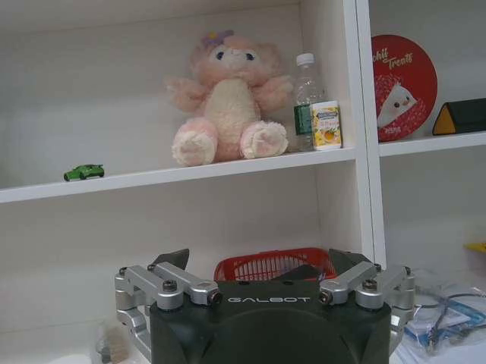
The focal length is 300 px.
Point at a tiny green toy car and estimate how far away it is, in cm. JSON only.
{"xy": [83, 172], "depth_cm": 49.5}
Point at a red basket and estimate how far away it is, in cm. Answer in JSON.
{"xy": [272, 266], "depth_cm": 70.9}
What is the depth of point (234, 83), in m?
0.560
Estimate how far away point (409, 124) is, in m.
0.623
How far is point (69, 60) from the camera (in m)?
0.650
